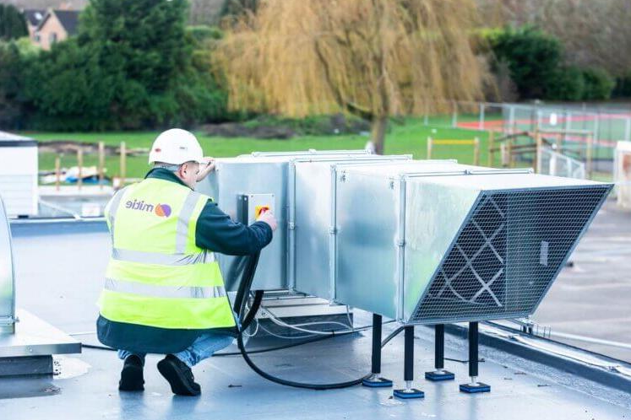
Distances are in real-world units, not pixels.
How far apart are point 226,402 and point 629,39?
24268mm

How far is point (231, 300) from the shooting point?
288 inches

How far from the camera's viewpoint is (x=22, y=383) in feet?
21.1

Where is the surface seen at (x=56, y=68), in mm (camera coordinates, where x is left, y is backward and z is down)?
(14688, -63674, -8014)

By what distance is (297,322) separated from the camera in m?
7.76

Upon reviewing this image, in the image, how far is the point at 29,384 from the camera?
21.1 ft

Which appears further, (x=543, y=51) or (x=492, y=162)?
(x=543, y=51)

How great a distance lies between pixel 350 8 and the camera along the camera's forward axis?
44656 mm

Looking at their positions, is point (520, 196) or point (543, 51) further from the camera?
point (543, 51)

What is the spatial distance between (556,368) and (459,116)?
194 feet

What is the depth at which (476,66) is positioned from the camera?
45.6 metres

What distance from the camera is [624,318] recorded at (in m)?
19.8

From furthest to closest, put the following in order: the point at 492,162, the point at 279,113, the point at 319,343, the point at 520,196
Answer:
the point at 279,113 → the point at 492,162 → the point at 319,343 → the point at 520,196

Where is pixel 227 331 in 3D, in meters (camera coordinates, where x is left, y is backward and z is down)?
(0.49, -6.24, 0.68)

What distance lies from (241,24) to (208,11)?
1164 inches

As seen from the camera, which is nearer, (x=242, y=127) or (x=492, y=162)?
(x=492, y=162)

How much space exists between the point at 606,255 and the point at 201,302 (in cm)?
2207

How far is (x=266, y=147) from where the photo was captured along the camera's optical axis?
2382 inches

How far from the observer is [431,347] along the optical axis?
7.76 meters

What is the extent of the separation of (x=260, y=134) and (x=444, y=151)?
44.7 ft

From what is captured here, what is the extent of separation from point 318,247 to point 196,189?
1.07m

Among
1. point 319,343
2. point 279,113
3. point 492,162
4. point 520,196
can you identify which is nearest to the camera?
point 520,196

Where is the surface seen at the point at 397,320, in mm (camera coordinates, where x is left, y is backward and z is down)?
(-436, -5986, 587)
